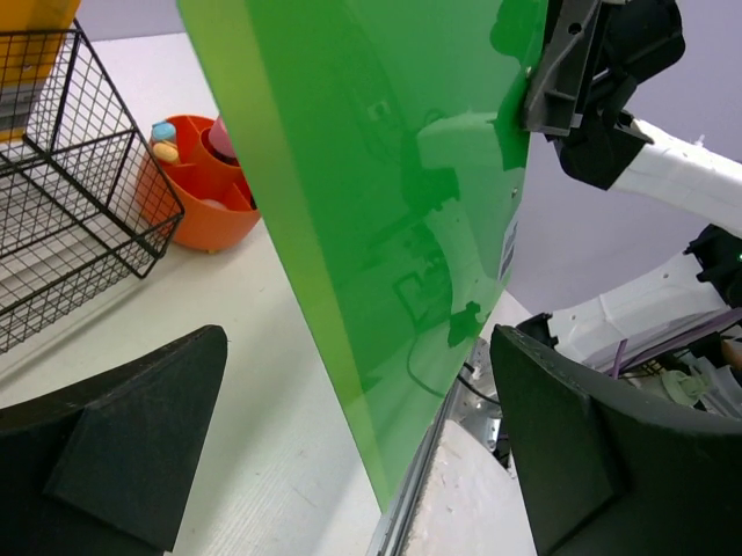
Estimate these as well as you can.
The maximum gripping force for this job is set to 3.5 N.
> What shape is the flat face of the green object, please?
The flat face of the green object looks rectangular.
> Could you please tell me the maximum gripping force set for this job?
The maximum gripping force is set to 3.5 N.
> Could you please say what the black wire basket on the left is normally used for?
It is normally used for holding and organising items.
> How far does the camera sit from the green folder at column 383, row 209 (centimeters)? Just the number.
14.3
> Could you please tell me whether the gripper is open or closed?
It is open.
